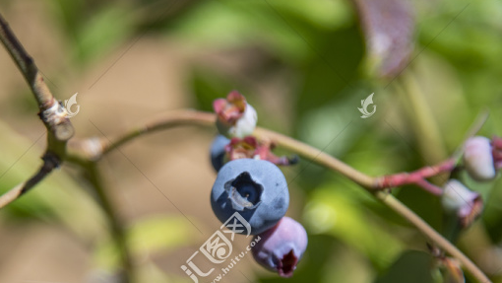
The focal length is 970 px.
Ranking the surface at (x=488, y=96) and the ripe blue blueberry at (x=250, y=193) by distance from the camera, which comes out farther? Answer: The surface at (x=488, y=96)
What's the camera's distance to the reddish pink stem at (x=415, y=175) (cm)? Roughly is fine. Answer: Around 17 cm
From the camera's point of view, is the pink unripe blueberry at (x=281, y=247) or the surface at (x=425, y=19) farther away? Answer: The surface at (x=425, y=19)
what depth is the surface at (x=255, y=173) at
[cm] Roughly is fine. Answer: Around 16 cm
how far apart the ripe blue blueberry at (x=250, y=193) and the pink unripe blueberry at (x=281, y=247)
[cm] Roughly is fine. Answer: Around 1 cm
